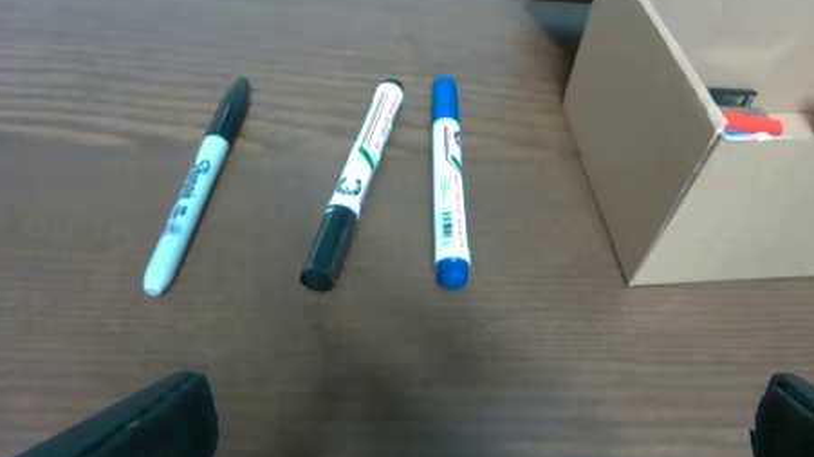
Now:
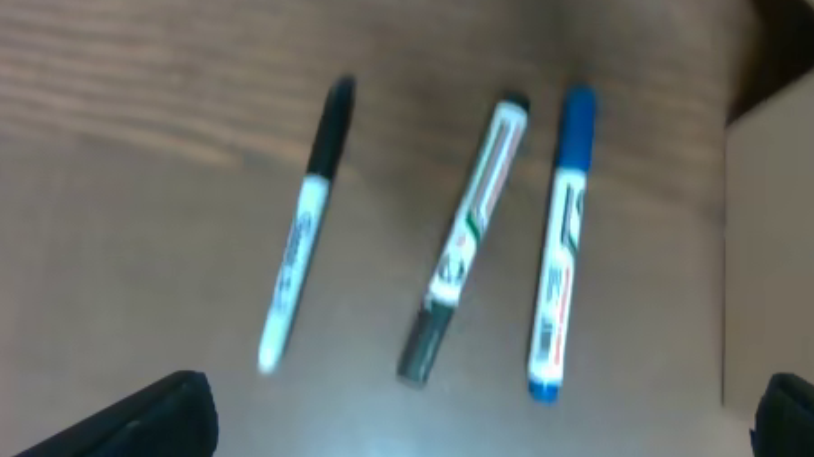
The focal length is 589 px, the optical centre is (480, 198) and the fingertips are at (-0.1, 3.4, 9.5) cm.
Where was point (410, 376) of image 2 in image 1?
[320, 268]
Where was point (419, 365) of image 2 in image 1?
[329, 259]
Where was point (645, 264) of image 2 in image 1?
[522, 188]
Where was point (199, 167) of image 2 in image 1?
[93, 148]
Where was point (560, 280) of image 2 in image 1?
[451, 184]
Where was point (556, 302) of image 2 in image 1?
[451, 199]
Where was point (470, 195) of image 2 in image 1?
[360, 137]
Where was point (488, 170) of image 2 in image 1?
[373, 120]
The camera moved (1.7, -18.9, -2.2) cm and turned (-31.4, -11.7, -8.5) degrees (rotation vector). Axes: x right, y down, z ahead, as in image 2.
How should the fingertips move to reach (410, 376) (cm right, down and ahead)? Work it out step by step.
Same point in image 1: (320, 268)
Lens distortion: small
With the camera's turn undone = (320, 268) rotated by (31.4, 11.7, 8.5) degrees = (454, -86)
Disparity in y = -86 - 376 = -462 px
Pixels from centre = -86 - 198 = -284 px
Depth = (focal length * move down - pixels from centre * move ahead) / disparity = (589 * (-18.9) - (-284) * (-2.2)) / (-462) = (-11132.1 - 624.8) / (-462) = -11756.9 / (-462) = 25.4 cm
Right of the camera = (x - centre x) * depth / focal length = (410 - 480) * 25.4 / 589 = -3.0 cm
Down from the camera = (y - centre y) * depth / focal length = (376 - 198) * 25.4 / 589 = 7.7 cm
From the fingertips = (right, down, depth) - fingertips = (-3.0, 7.7, 25.4) - (-0.1, 3.4, 9.5) = (-2.9, 4.3, 15.9) cm
Between the fingers? no
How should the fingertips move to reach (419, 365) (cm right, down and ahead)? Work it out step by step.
Same point in image 1: (329, 259)
Lens distortion: small
With the camera's turn undone = (329, 259) rotated by (31.4, 11.7, 8.5) degrees = (464, -96)
Disparity in y = -96 - 365 = -461 px
Pixels from centre = -96 - 198 = -294 px
Depth = (focal length * move down - pixels from centre * move ahead) / disparity = (589 * (-18.9) - (-294) * (-2.2)) / (-461) = (-11132.1 - 646.8) / (-461) = -11778.9 / (-461) = 25.6 cm
Right of the camera = (x - centre x) * depth / focal length = (419 - 480) * 25.6 / 589 = -2.7 cm
Down from the camera = (y - centre y) * depth / focal length = (365 - 198) * 25.6 / 589 = 7.3 cm
From the fingertips = (right, down, depth) - fingertips = (-2.7, 7.3, 25.6) - (-0.1, 3.4, 9.5) = (-2.6, 3.9, 16.1) cm
Between the fingers? no
